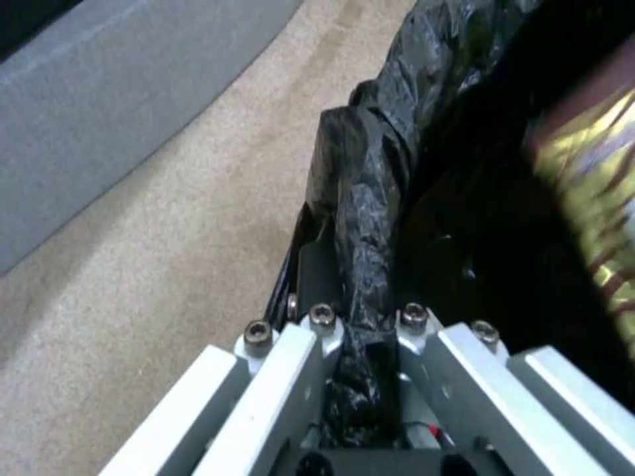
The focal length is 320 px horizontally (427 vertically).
What is the Euclidean distance between pixel (77, 312) and pixel (266, 234)?
1) 452 millimeters
2) 783 millimeters
3) 261 millimeters
Answer: 3
ok so pixel (278, 36) and pixel (104, 61), which one is further away from the camera in this shot
1) pixel (104, 61)
2) pixel (278, 36)
Answer: 2
Tell me the distance between the camera and pixel (84, 336).
1) 62 millimeters
2) 408 millimeters
3) 218 millimeters
4) 117 millimeters
Answer: 2
